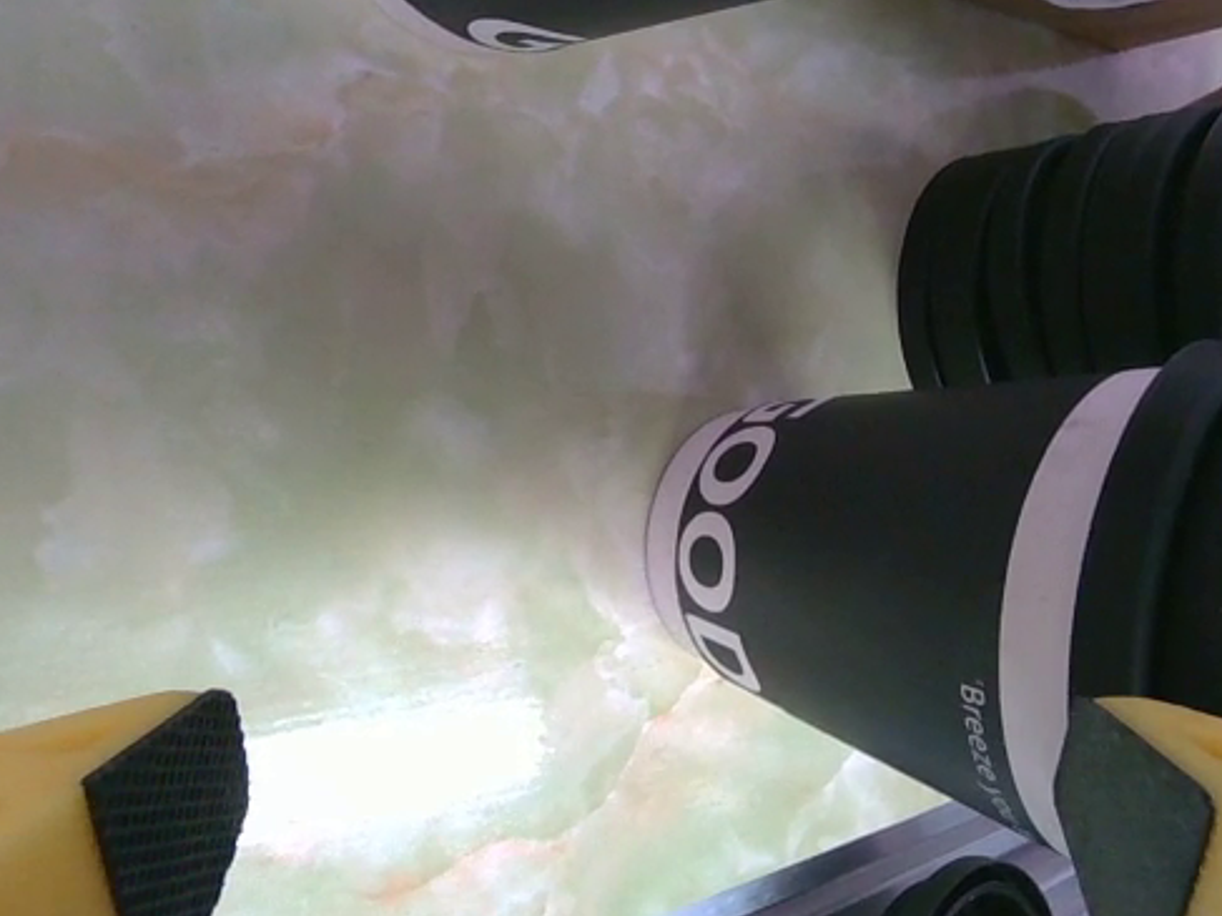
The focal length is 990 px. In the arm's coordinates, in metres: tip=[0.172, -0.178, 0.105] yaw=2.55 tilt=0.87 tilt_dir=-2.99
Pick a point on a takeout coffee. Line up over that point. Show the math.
Takeout coffee: pixel (964, 553)
Where the gripper would land: (286, 559)
Gap right in the image ≈ 0.067 m
Gap up in the image ≈ 0.006 m
Image right, in the arm's axes = (cos(yaw), sin(yaw)) = (cos(2.55), sin(2.55)) = (-0.830, 0.558)
Image up, in the arm's axes = (-sin(yaw), cos(yaw)) = (-0.558, -0.830)
Move = gap right × image right + gap up × image up = 0.067 × (-0.830, 0.558) + 0.006 × (-0.558, -0.830) = (-0.059, 0.032) m
Target = tip + move = (0.172, -0.178) + (-0.059, 0.032) = (0.113, -0.146) m
Length of the move = √((-0.059)² + 0.032²) = 0.067 m
Already lined up (within 0.02 m)? 0.067 ≥ 0.02, so no
